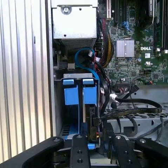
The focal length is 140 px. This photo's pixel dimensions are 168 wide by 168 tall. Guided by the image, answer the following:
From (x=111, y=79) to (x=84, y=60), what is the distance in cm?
10.0

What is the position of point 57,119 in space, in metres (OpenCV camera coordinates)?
(-0.047, 0.064, 0.245)

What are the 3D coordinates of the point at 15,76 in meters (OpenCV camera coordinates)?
(-0.181, -0.021, 0.362)

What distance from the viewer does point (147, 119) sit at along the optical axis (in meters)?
0.280

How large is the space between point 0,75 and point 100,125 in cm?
29.5

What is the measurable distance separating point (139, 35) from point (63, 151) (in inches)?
13.13

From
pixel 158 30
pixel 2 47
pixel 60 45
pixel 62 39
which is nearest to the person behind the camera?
pixel 62 39

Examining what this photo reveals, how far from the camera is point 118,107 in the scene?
0.366 m

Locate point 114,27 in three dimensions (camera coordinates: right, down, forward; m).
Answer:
(0.075, -0.139, 0.339)

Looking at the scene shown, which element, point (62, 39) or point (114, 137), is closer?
point (114, 137)

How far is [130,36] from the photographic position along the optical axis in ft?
1.120

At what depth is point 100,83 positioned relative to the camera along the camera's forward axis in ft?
0.852

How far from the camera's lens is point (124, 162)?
79mm

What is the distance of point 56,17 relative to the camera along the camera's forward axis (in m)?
0.195

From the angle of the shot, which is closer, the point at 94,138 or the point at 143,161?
the point at 143,161

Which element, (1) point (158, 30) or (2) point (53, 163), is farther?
(1) point (158, 30)

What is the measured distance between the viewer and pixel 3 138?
372mm

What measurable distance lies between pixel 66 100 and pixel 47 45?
0.084 m

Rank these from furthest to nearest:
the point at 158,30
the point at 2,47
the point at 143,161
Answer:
1. the point at 2,47
2. the point at 158,30
3. the point at 143,161

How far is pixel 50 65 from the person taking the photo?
0.196m

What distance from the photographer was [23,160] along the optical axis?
8.2cm

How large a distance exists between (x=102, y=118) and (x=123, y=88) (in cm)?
15.4

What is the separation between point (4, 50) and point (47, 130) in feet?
0.786
